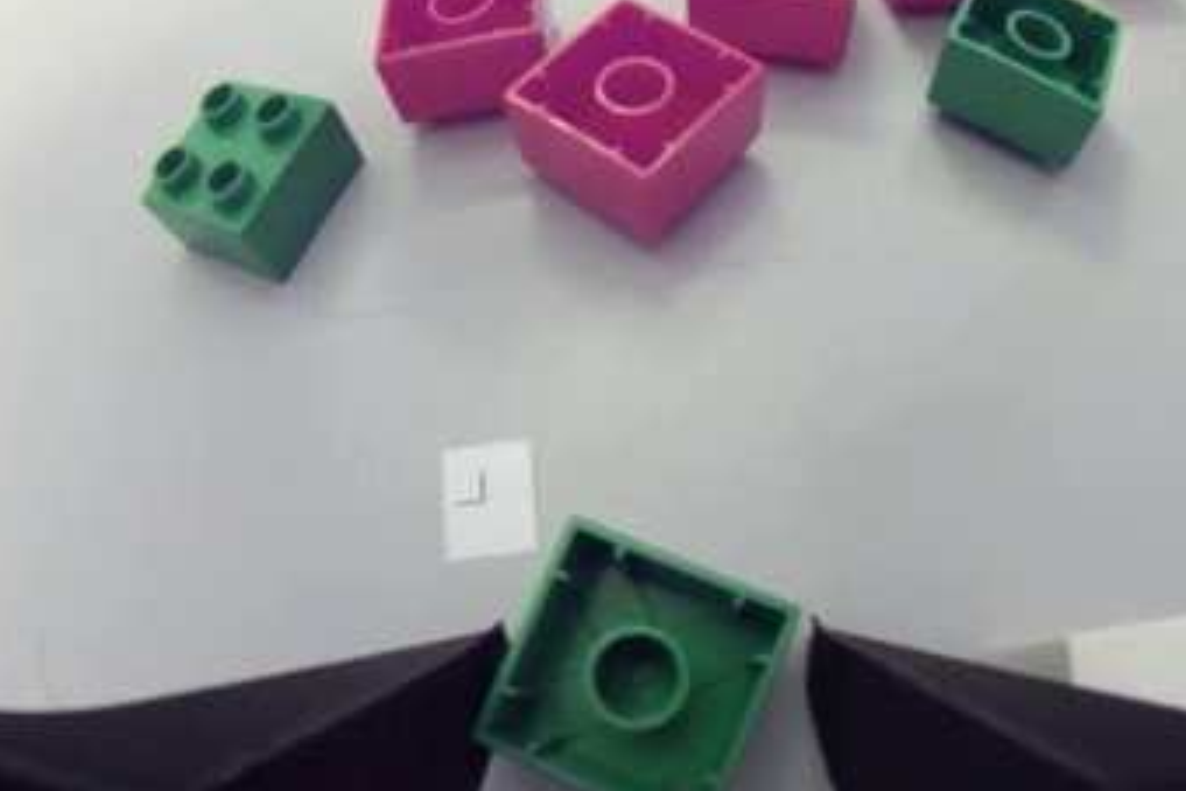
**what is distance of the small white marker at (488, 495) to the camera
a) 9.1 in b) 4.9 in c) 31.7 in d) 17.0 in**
b

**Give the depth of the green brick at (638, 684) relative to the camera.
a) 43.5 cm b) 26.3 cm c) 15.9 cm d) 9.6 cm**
d

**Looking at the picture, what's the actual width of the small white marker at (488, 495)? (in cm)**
1.5 cm

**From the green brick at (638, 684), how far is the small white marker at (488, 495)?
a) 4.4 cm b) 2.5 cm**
a

